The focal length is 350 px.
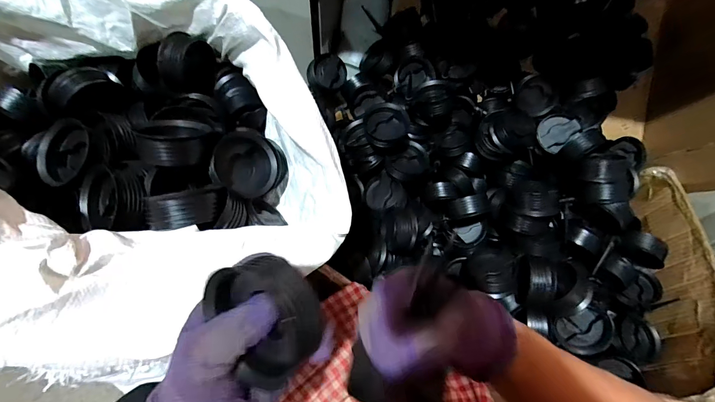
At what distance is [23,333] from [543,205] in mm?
601

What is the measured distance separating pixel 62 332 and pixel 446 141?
59.2 cm

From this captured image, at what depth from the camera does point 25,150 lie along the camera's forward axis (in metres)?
0.399

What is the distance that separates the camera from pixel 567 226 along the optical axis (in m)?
0.560

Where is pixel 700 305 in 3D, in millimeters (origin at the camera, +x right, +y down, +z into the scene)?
(537, 164, 548)

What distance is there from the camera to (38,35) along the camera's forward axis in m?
0.438

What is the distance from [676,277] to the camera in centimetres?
60.4

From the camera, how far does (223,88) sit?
493 millimetres

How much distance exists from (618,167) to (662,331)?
0.302 m

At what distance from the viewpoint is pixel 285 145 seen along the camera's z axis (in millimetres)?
428

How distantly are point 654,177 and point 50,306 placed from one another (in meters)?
0.898

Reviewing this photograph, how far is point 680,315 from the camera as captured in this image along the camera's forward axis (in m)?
0.574

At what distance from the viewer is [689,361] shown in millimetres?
527

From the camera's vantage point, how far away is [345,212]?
35.3 cm

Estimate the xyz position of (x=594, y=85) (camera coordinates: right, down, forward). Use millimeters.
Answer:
(426, -208, 631)

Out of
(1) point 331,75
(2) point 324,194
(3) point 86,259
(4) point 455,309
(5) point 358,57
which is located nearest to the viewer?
(4) point 455,309

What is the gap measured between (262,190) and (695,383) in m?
0.658

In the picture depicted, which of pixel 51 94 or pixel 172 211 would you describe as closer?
pixel 172 211

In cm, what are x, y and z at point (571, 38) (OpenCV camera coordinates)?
(45.0, -34.2, 73.7)

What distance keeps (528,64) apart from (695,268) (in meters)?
0.478

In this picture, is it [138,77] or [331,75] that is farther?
[331,75]

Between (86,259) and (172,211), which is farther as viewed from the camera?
(172,211)

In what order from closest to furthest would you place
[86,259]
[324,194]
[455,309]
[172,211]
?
[455,309] → [86,259] → [172,211] → [324,194]
